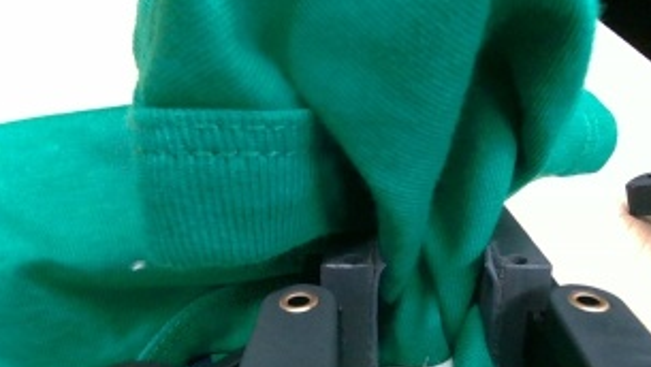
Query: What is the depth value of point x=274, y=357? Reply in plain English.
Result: Estimated at 2.4in.
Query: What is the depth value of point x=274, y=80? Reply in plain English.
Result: Estimated at 2.8in.
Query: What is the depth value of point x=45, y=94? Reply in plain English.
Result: Estimated at 8.1in.
